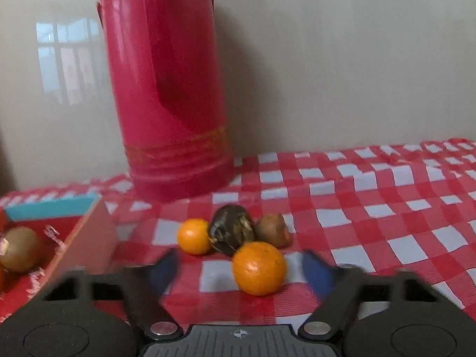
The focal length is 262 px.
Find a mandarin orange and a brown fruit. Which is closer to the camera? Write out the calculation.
Mandarin orange: pixel (259, 269), depth ≈ 16.7 cm
Brown fruit: pixel (272, 230), depth ≈ 21.4 cm
Compare the depths: 16.7 < 21.4
Answer: mandarin orange
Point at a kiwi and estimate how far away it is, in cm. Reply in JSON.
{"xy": [19, 249], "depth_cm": 18.9}
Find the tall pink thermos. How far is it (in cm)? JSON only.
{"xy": [167, 89], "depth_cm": 24.9}
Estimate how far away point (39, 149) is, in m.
0.441
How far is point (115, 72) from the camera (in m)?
0.261
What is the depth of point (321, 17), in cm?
35.1
